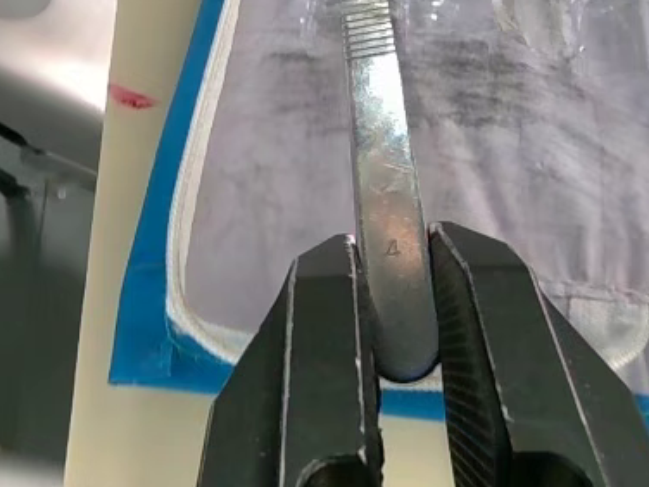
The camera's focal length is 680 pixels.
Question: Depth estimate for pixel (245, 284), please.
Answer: ~0.117 meters.

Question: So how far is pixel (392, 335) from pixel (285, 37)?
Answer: ~0.073 meters.

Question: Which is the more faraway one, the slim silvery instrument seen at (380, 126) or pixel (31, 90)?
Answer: Pixel (31, 90).

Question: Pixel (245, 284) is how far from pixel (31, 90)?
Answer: ~0.218 meters.

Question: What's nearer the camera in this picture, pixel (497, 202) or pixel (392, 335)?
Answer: Pixel (392, 335).

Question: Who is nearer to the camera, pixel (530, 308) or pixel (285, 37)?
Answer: Pixel (530, 308).

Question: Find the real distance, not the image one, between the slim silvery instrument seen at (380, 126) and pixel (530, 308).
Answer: ~0.050 meters.

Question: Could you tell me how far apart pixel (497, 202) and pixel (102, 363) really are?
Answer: ~0.077 meters.

